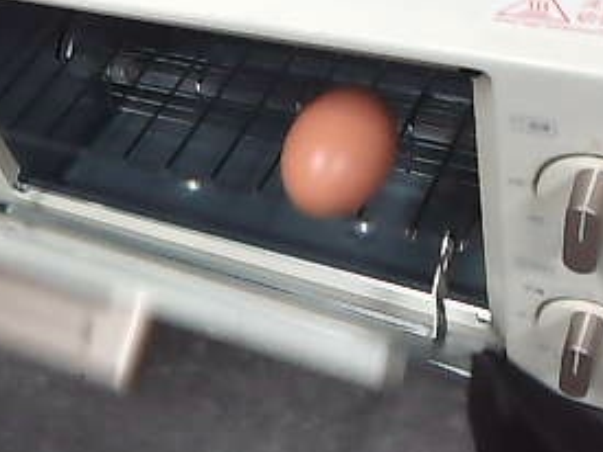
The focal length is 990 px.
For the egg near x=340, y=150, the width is 4.6 cm.
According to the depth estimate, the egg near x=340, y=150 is 39.0 cm from the camera.
